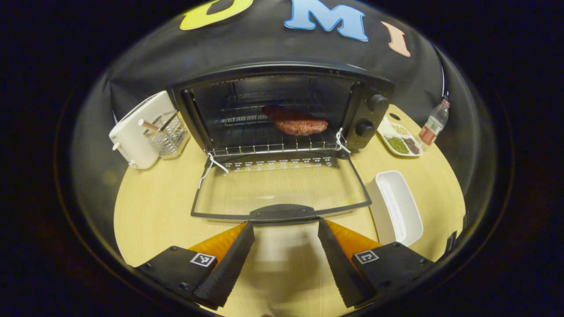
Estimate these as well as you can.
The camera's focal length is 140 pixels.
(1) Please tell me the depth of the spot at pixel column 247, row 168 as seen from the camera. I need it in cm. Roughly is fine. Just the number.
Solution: 25
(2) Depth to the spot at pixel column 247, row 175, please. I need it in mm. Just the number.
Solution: 243
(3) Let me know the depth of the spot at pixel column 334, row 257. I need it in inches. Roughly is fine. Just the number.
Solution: 3
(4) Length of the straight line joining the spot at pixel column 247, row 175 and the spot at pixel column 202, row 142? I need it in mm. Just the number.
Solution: 107
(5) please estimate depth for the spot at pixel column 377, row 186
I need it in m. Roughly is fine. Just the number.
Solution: 0.18
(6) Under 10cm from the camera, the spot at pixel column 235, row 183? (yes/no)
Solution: no
